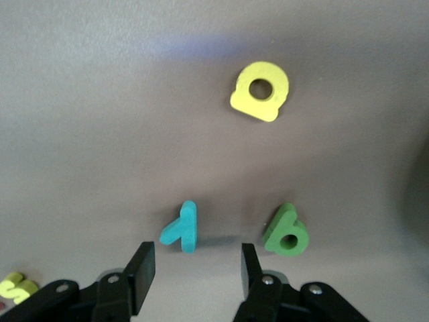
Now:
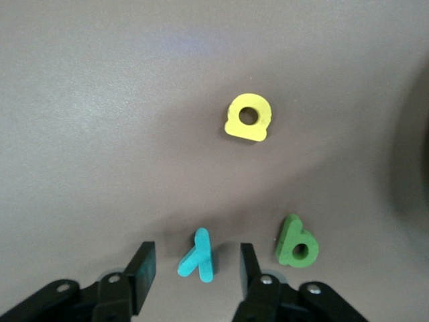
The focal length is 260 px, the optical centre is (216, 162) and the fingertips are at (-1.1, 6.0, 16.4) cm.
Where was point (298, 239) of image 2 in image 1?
[289, 230]
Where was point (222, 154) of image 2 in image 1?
[223, 128]
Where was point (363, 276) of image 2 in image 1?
[348, 272]
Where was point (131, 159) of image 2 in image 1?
[120, 117]
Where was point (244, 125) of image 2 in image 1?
[254, 100]
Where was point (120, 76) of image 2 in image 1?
[113, 14]
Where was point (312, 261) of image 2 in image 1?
[298, 253]
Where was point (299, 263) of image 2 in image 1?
[285, 252]
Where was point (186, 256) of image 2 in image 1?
[169, 225]
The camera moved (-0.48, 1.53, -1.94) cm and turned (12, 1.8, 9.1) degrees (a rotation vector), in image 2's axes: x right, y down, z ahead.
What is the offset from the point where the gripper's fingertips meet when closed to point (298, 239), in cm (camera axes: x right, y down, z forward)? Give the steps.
In image 1: (289, 230)
Lens distortion: small
With the camera's turn undone = (289, 230) rotated by (-12, -1.8, -9.1) degrees = (300, 278)
Shift in y = 278 − 239 = 39 px
Pixels from centre = 278 − 162 = 116 px
Depth = (focal length × move down − pixels from centre × move ahead) ÷ shift = (260 × 1.53 − 116 × (-1.94)) ÷ 39 = (397.8 − (-225.04)) ÷ 39 = 622.84 ÷ 39 = 16.0 cm
Right of the camera = (x − centre x) × depth ÷ focal length = (298 − 216) × 16.0 ÷ 260 = 5.0 cm
Down from the camera = (y − centre y) × depth ÷ focal length = (239 − 162) × 16.0 ÷ 260 = 4.7 cm
From the fingertips = (right, down, depth) − fingertips = (5.0, 4.7, 16.0) − (-1.1, 6.0, 16.4) = (6.1, -1.3, -0.4) cm
Would closing now pinch that exact spot? no
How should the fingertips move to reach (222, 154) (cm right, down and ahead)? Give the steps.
In image 1: (223, 128)
Lens distortion: small
With the camera's turn undone = (223, 128) rotated by (-12, -1.8, -9.1) degrees = (214, 182)
Shift in y = 182 − 154 = 28 px
Pixels from centre = 182 − 162 = 20 px
Depth = (focal length × move down − pixels from centre × move ahead) ÷ shift = (260 × 1.53 − 20 × (-1.94)) ÷ 28 = (397.8 − (-38.8)) ÷ 28 = 436.6 ÷ 28 = 15.6 cm
Right of the camera = (x − centre x) × depth ÷ focal length = (222 − 216) × 15.6 ÷ 260 = 0.4 cm
Down from the camera = (y − centre y) × depth ÷ focal length = (154 − 162) × 15.6 ÷ 260 = -0.5 cm
From the fingertips = (right, down, depth) − fingertips = (0.4, -0.5, 15.6) − (-1.1, 6.0, 16.4) = (1.5, -6.5, -0.8) cm
Would closing now pinch that exact spot? no
